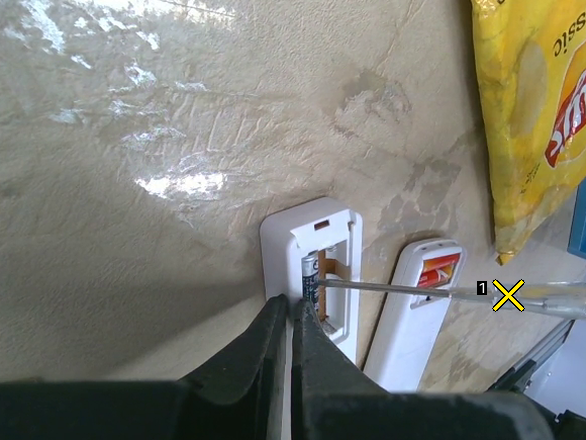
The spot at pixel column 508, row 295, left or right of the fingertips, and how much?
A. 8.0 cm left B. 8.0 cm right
B
